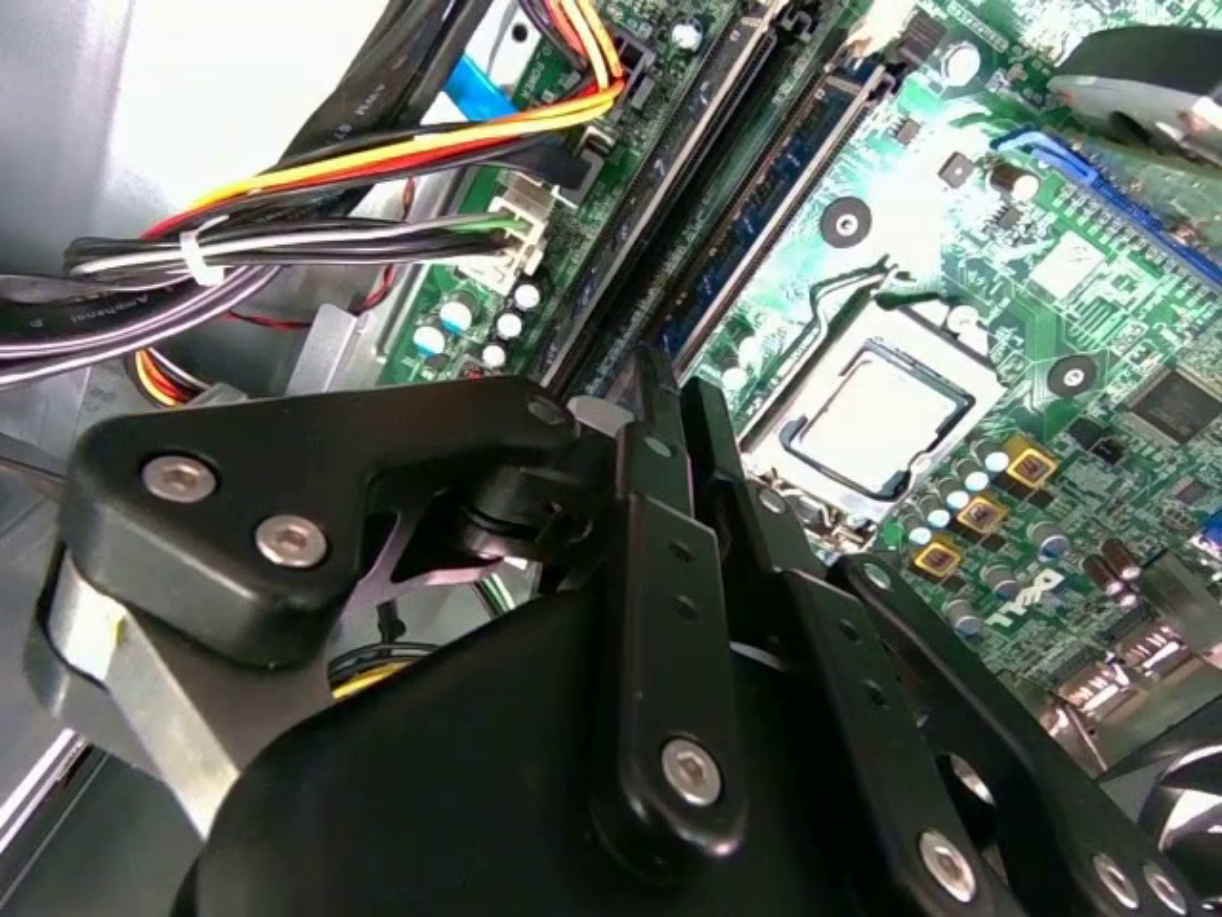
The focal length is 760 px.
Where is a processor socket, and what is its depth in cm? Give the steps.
Position in the image: (888, 392)
Edge pixels: (802, 490), (945, 330)
Size in pixels = √((945 - 802)² + (490 - 330)²) = 215 px
True size ≈ 5.5 cm
Depth = focal length × true size / size in pixels = 760 × 5.5 / 215 = 19.4 cm
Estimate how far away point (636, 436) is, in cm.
12.3
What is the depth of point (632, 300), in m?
0.183
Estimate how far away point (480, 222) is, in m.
0.151
